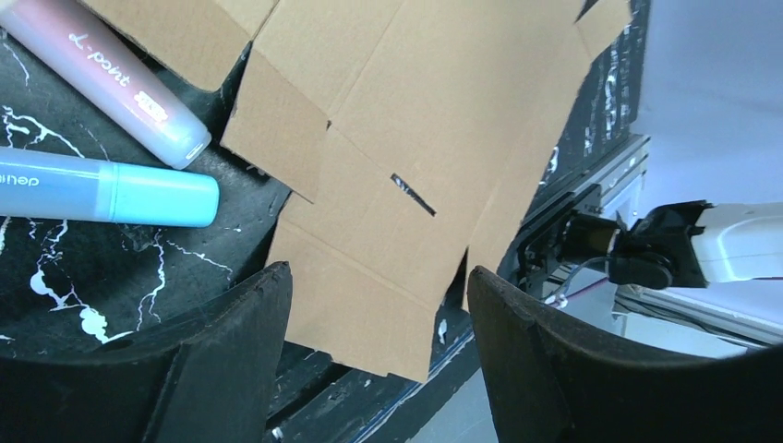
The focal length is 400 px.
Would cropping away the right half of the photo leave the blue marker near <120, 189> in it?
yes
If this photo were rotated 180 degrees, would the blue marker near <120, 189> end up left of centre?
no
